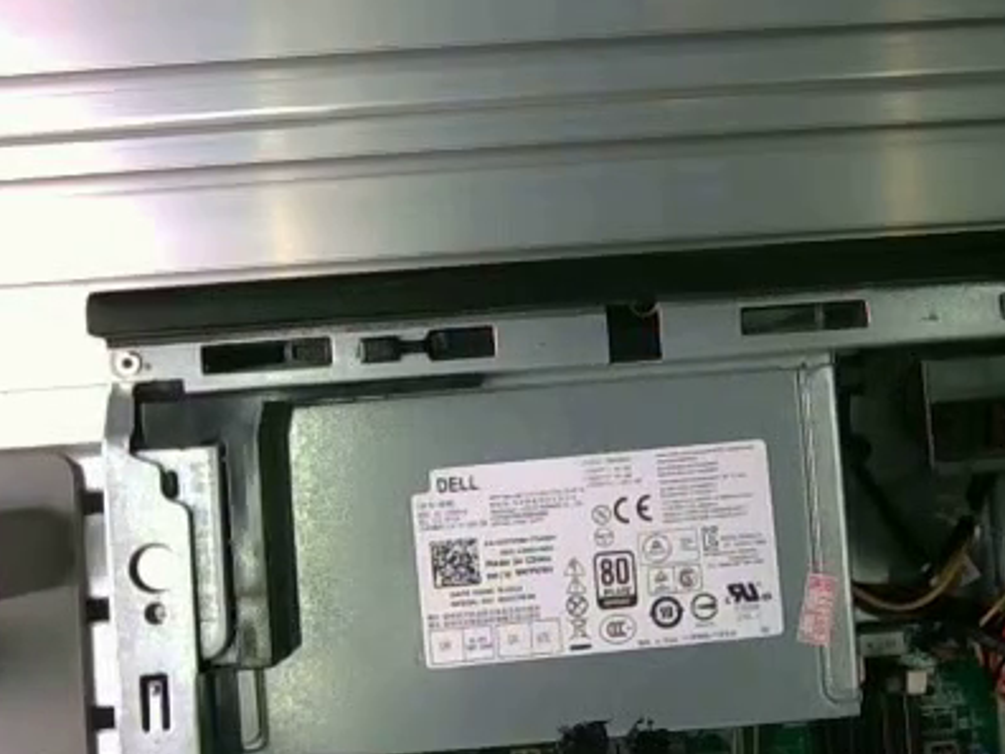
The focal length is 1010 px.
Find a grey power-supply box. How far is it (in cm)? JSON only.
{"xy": [531, 557], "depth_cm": 21.5}
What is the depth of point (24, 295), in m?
0.372
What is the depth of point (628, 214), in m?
0.378
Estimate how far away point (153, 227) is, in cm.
37.4
